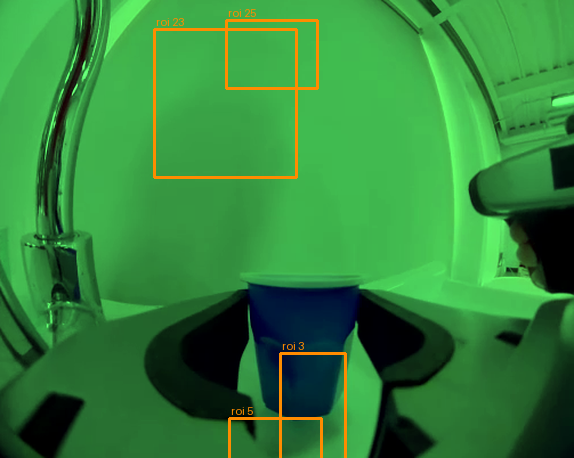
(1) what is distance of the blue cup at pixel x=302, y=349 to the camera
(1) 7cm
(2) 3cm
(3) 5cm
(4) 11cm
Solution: 1
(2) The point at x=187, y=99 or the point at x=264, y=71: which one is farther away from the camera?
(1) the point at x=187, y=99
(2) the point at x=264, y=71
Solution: 2
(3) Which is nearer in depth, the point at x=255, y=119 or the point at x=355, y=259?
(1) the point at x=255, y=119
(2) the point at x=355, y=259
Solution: 1
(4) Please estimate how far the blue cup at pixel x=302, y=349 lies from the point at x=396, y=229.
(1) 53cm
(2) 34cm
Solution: 1
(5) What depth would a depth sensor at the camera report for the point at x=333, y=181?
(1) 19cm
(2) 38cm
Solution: 2
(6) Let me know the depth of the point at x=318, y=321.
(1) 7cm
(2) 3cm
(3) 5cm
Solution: 1
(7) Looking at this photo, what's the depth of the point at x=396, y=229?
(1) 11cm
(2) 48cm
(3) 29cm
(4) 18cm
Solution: 2
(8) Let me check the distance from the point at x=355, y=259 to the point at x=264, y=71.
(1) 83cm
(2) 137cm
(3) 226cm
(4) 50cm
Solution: 4
